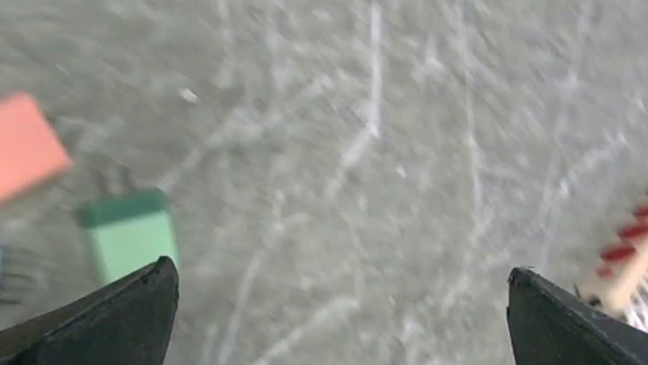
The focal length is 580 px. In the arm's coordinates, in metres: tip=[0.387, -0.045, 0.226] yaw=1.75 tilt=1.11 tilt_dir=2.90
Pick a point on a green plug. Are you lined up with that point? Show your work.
Green plug: at (128, 227)
Where the gripper would land if lowered straight down: (106, 262)
Offset right in the picture ≈ 0.002 m
Offset up in the picture ≈ 0.019 m
Picture right, in the arm's axes = (cos(yaw), sin(yaw)) = (cos(1.75), sin(1.75)) = (-0.178, 0.984)
Picture up, in the arm's axes = (-sin(yaw), cos(yaw)) = (-0.984, -0.178)
Move = offset right × picture right + offset up × picture up = 0.002 × (-0.178, 0.984) + 0.019 × (-0.984, -0.178) = (-0.019, -0.001) m
New position = tip + move = (0.387, -0.045) + (-0.019, -0.001) = (0.368, -0.046) m
Distance to move = √((-0.019)² + (-0.001)²) = 0.019 m
Lined up (within 0.02 m)? 0.019 < 0.02, so yes
